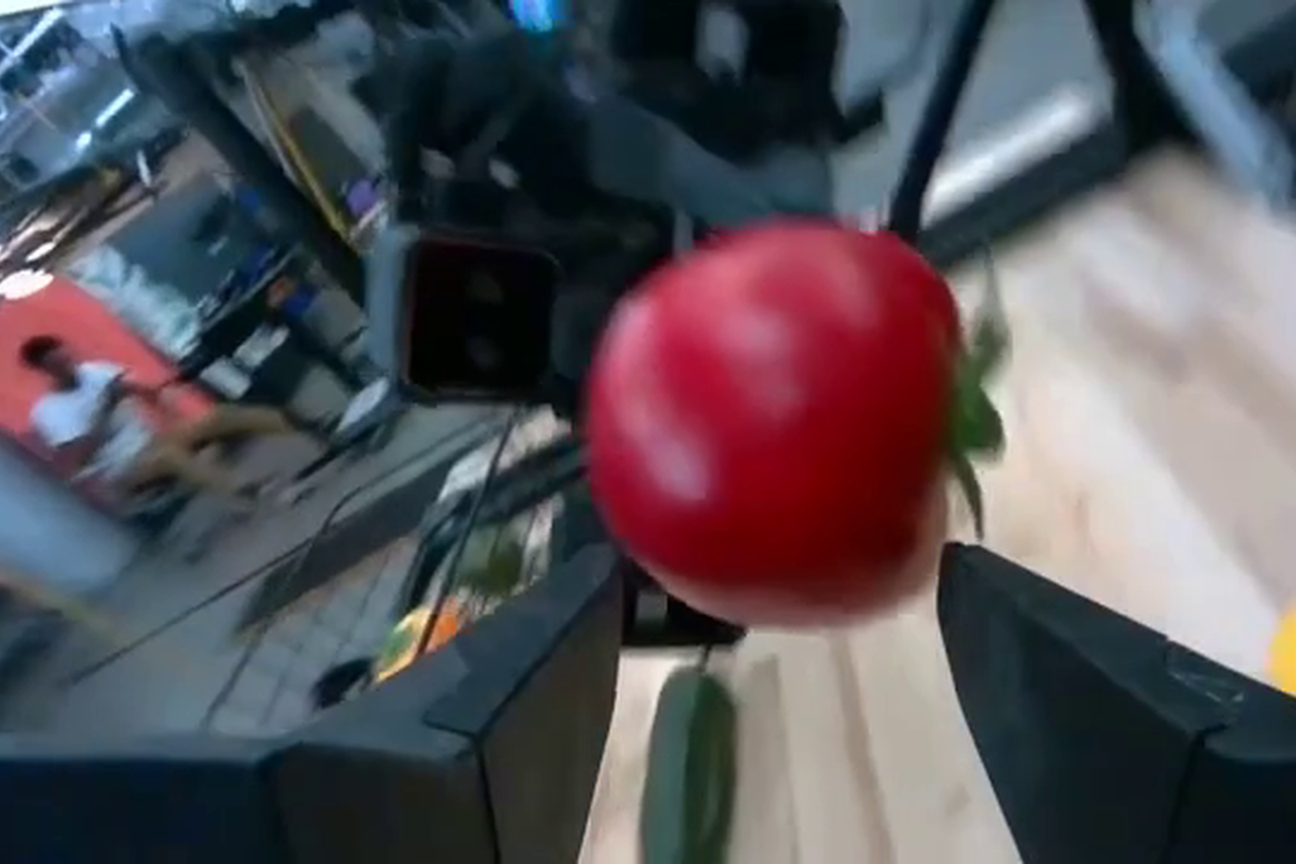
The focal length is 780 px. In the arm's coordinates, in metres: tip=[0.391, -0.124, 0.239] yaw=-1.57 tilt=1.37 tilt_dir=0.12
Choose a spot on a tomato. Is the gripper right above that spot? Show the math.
Tomato: at (778, 421)
Where the gripper would land: below the image
Error right in the image: about 0.008 m
Error up in the image: about 0.015 m
Image right, in the arm's axes = (cos(yaw), sin(yaw)) = (cos(-1.57), sin(-1.57)) = (0.001, -1.000)
Image up, in the arm's axes = (-sin(yaw), cos(yaw)) = (1.000, 0.001)
Move = error right * image right + error up * image up = 0.008 * (0.001, -1.000) + 0.015 * (1.000, 0.001) = (0.015, -0.008) m
New position = tip + move = (0.391, -0.124) + (0.015, -0.008) = (0.406, -0.132) m
Length of the move = sqrt(0.015^2 + (-0.008)^2) = 0.017 m
Lined up (within 0.02 m)? 0.017 < 0.02, so yes
